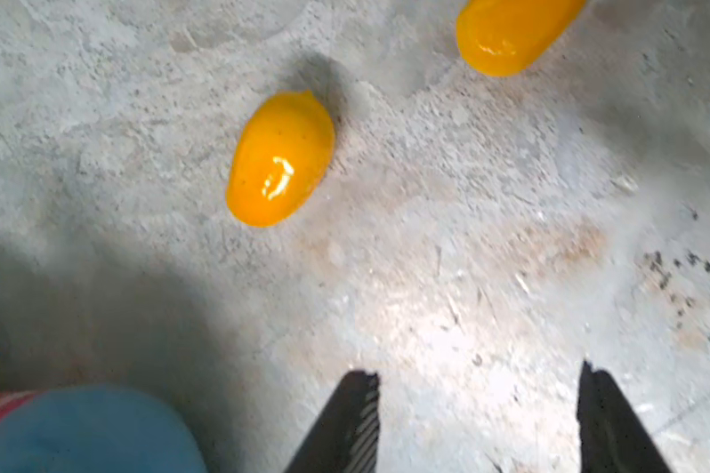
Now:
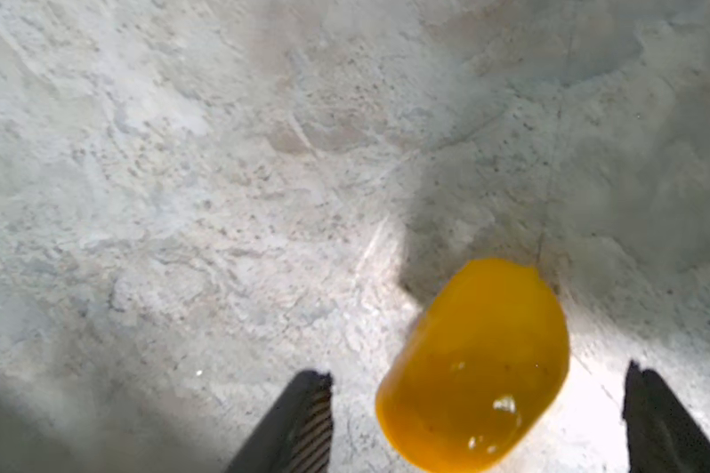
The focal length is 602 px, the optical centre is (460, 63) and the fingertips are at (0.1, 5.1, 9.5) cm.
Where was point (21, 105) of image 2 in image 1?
[28, 42]
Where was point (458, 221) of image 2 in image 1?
[281, 82]
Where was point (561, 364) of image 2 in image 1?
[330, 149]
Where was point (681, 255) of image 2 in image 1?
[406, 86]
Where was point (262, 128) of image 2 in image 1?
[168, 38]
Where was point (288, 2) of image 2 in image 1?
out of view
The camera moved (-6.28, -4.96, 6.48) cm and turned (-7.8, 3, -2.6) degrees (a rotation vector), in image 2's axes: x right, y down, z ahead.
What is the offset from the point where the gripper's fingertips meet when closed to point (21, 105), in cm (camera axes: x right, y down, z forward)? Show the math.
In image 1: (28, 42)
Lens distortion: small
Corrected for the turn = (28, 42) rotated by (7.8, -3, 2.6) degrees = (-26, -65)
Disparity in y = -65 − 105 = -170 px
Pixels from centre = -65 − 63 = -128 px
Depth = (focal length × move down − pixels from centre × move ahead) / disparity = (602 × (-4.96) − (-128) × 6.48) / (-170) = (-2985.92 − (-829.44)) / (-170) = -2156.48 / (-170) = 12.7 cm
Right of the camera = (x − centre x) × depth / focal length = (21 − 460) × 12.7 / 602 = -9.3 cm
Down from the camera = (y − centre y) × depth / focal length = (105 − 63) × 12.7 / 602 = 0.9 cm
Offset = (right, down, depth) − fingertips = (-9.3, 0.9, 12.7) − (0.1, 5.1, 9.5) = (-9.4, -4.2, 3.2) cm
Between the fingers? no
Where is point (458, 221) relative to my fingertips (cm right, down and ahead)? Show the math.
In image 1: (281, 82)
Lens distortion: small
Corrected for the turn = (281, 82) rotated by (7.8, -3, 2.6) degrees = (246, -10)
Disparity in y = -10 − 221 = -231 px
Pixels from centre = -10 − 63 = -73 px
Depth = (focal length × move down − pixels from centre × move ahead) / disparity = (602 × (-4.96) − (-73) × 6.48) / (-231) = (-2985.92 − (-473.04)) / (-231) = -2512.88 / (-231) = 10.9 cm
Right of the camera ≈ 0.0 cm
Down from the camera ≈ 2.7 cm
Offset = (right, down, depth) − fingertips = (0.0, 2.7, 10.9) − (0.1, 5.1, 9.5) = (-0.1, -2.4, 1.4) cm
Between the fingers? no
